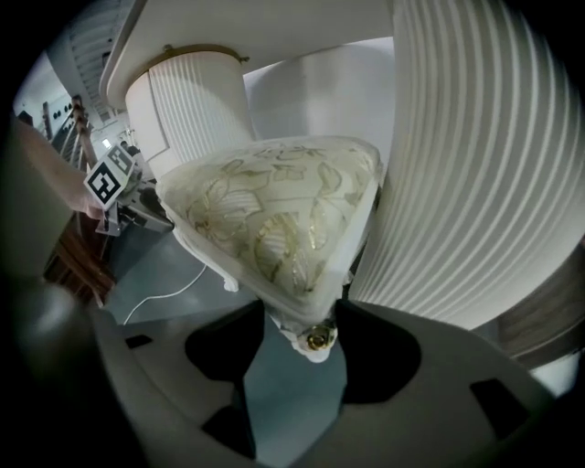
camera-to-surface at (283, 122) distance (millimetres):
456
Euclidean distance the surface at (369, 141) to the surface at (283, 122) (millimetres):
329
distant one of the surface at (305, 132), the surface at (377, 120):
surface at (305, 132)
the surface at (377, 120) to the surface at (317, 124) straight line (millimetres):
210
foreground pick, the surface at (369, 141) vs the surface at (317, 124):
surface at (369, 141)
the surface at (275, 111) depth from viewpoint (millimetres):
428
